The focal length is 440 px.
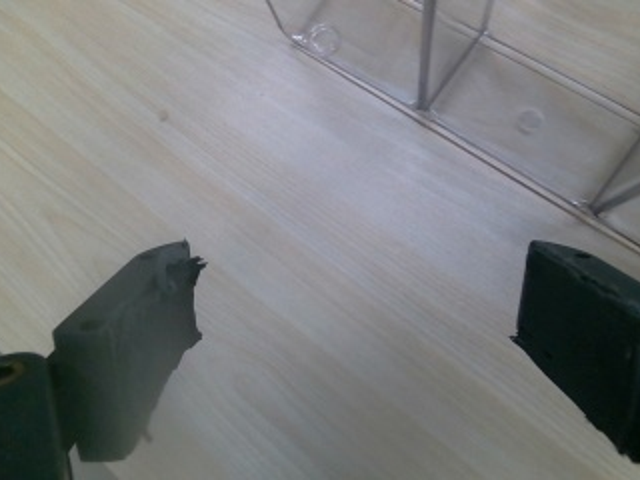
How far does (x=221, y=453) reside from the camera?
0.193 metres

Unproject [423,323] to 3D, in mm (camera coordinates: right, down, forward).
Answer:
(43, 35, 183)

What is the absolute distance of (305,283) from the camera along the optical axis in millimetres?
196

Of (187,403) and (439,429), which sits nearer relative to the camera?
(439,429)

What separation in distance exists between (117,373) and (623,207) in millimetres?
187

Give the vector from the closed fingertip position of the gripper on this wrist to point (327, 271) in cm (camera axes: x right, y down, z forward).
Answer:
(-0.5, 0.7, 8.2)

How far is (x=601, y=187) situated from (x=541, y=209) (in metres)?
0.024

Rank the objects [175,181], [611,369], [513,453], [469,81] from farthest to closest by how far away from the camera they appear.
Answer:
[175,181]
[469,81]
[513,453]
[611,369]

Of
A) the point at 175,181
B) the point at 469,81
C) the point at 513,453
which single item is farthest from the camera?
the point at 175,181

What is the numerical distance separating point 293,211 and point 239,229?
0.091 ft

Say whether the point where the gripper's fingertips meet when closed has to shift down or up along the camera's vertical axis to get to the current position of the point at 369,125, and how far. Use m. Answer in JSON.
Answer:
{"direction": "up", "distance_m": 0.059}

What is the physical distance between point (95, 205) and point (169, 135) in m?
0.054

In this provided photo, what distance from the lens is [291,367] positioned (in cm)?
19.2

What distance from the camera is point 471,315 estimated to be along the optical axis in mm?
179

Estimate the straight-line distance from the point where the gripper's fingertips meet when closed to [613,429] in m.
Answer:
0.063

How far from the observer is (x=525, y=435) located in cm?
16.9

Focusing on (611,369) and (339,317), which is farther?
(339,317)

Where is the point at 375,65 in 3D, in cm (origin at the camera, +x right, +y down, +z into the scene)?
(2.6, -8.2, 20.3)

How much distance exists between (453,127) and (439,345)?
0.094m

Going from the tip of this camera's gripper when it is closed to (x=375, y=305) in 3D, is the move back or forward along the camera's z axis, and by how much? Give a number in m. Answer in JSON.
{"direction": "forward", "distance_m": 0.076}

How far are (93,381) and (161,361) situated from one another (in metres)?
0.018

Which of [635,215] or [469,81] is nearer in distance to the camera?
[635,215]

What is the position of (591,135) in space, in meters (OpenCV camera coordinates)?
(0.111, -0.043, 0.178)

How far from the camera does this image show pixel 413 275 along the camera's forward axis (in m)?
0.186

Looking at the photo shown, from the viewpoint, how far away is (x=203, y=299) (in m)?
0.206

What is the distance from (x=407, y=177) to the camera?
19.3cm

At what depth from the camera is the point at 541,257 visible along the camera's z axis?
8.7 cm
